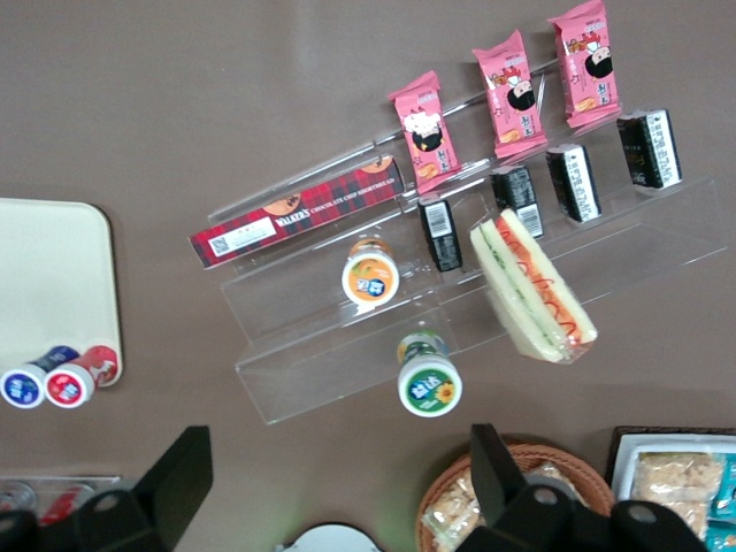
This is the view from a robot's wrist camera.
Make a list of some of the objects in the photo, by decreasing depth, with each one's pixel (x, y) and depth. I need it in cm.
- clear acrylic display stand: [44, 490]; 68.9 cm
- white tray: [631, 446]; 64.3 cm
- clear acrylic display stand: [308, 347]; 63.7 cm
- brown wicker basket: [592, 488]; 63.1 cm
- white tray: [58, 275]; 61.0 cm
- red and white can: [71, 384]; 56.1 cm
- pink snack packet: [418, 105]; 48.8 cm
- pink snack packet: [590, 90]; 48.4 cm
- pink snack packet: [505, 67]; 47.8 cm
- red plaid cookie box: [372, 184]; 46.7 cm
- small black box: [436, 217]; 44.2 cm
- small black box: [512, 185]; 43.3 cm
- small black box: [569, 167]; 42.9 cm
- small black box: [648, 142]; 42.3 cm
- white bottle green label: [431, 390]; 39.2 cm
- wrapped sandwich: [529, 297]; 38.4 cm

